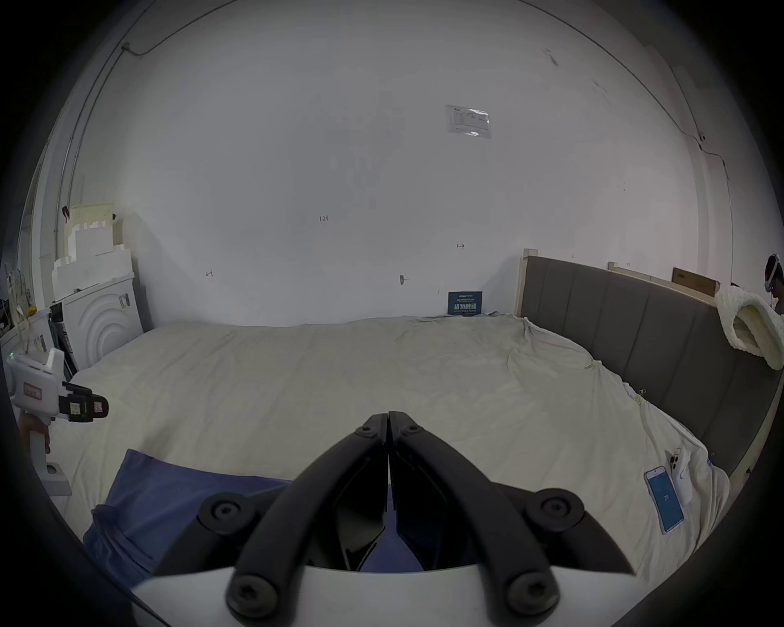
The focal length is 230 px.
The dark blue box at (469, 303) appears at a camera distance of 109.7 cm.
